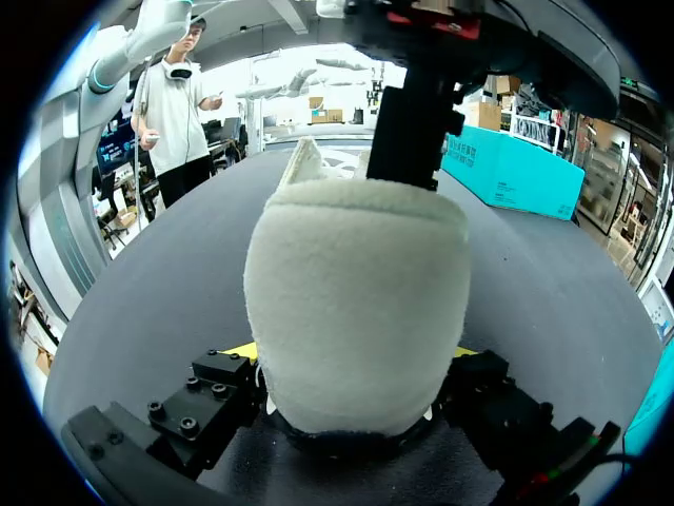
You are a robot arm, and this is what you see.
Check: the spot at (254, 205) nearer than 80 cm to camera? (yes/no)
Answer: yes
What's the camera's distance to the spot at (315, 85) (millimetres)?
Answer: 1736 mm
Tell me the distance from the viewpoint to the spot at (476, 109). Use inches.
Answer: 73.6 in
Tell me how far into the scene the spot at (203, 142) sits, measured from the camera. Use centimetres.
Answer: 93.4 cm
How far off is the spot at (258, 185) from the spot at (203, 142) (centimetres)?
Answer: 98.3 cm
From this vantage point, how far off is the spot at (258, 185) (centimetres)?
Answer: 41.9 cm
